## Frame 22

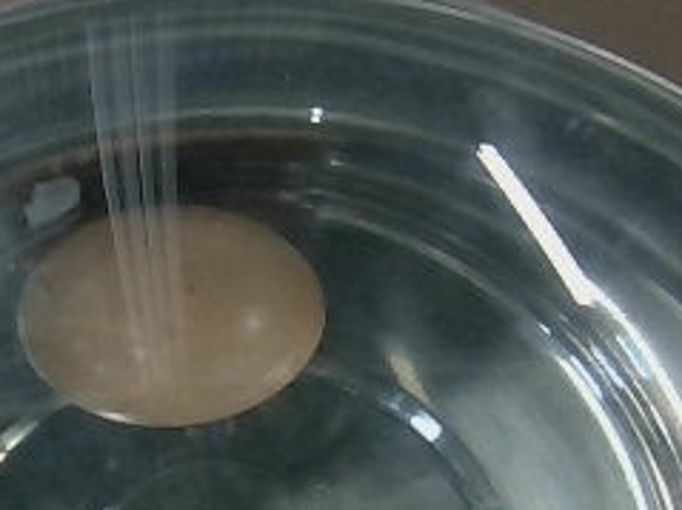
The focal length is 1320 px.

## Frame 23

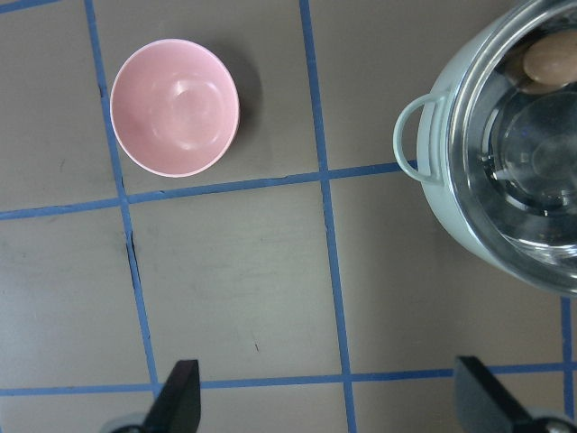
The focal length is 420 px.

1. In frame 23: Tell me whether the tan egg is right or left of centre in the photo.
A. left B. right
B. right
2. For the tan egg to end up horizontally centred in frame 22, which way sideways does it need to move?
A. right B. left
A. right
